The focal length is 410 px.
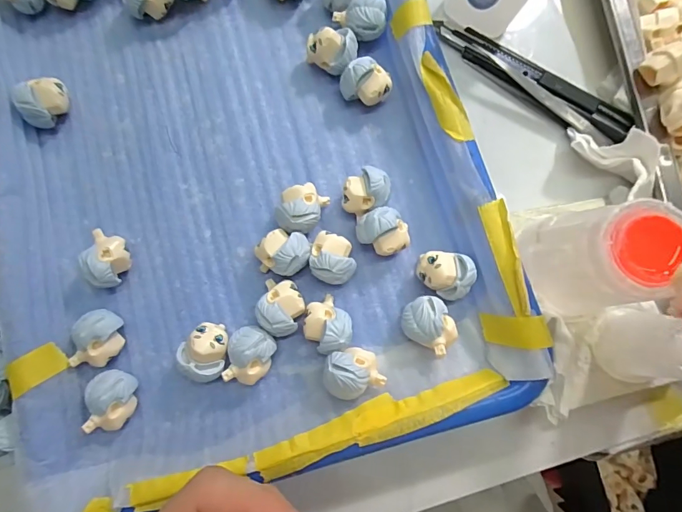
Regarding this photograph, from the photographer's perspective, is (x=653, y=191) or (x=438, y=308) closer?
(x=438, y=308)

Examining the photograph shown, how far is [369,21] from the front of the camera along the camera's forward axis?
22.6 centimetres

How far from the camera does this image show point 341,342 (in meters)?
0.197

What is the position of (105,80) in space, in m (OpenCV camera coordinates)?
(-0.141, -0.104, 0.233)

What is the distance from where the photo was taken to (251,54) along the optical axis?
24.0 centimetres

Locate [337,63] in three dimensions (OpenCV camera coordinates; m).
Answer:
(-0.002, -0.108, 0.228)

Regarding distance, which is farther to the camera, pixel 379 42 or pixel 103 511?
pixel 379 42

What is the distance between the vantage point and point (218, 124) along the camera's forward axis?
0.753 ft

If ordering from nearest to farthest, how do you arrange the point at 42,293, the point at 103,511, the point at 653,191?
the point at 103,511, the point at 42,293, the point at 653,191

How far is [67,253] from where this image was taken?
21.2 centimetres

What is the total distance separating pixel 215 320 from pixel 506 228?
6.14 inches

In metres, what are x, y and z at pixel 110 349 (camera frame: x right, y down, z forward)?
(-0.117, 0.047, 0.198)

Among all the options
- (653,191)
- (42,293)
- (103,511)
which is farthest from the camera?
(653,191)

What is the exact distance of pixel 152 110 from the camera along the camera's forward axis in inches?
9.03

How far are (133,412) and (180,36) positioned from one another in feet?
0.712

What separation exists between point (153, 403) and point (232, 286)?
7.4 cm

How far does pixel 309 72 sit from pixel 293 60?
12 millimetres

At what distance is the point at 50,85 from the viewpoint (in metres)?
0.214

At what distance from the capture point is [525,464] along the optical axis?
0.714ft

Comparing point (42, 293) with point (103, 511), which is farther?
point (42, 293)

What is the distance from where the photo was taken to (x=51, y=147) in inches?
8.86

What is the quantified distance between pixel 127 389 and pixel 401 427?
5.23 inches

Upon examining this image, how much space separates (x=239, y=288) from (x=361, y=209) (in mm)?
78
